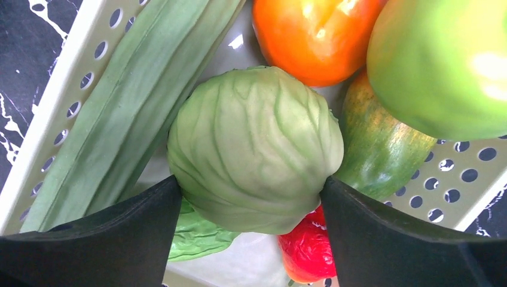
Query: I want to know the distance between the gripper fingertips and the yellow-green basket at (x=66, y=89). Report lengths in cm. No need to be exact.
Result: 10
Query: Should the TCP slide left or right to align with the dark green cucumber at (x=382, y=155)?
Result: right
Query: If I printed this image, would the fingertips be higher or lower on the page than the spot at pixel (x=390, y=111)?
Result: lower
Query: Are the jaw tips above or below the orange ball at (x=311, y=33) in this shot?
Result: below
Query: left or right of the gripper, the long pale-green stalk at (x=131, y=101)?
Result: left
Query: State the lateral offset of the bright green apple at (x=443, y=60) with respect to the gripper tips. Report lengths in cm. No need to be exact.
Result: right by 7
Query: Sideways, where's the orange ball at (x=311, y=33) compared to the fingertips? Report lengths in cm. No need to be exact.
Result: right by 3
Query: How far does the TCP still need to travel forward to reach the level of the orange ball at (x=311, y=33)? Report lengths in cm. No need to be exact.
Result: 5
